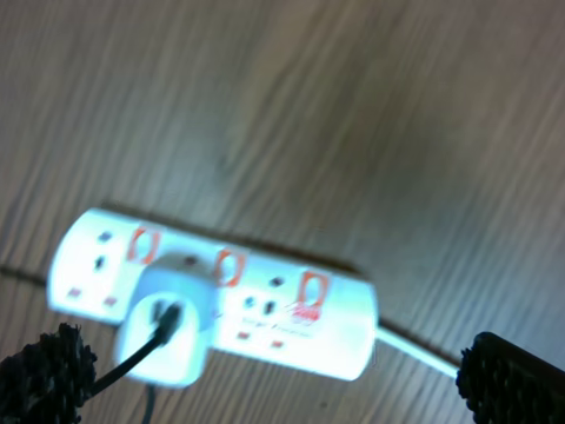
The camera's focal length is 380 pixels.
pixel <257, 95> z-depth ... 246 millimetres
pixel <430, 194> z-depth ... 257 millimetres
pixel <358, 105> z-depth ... 248 millimetres
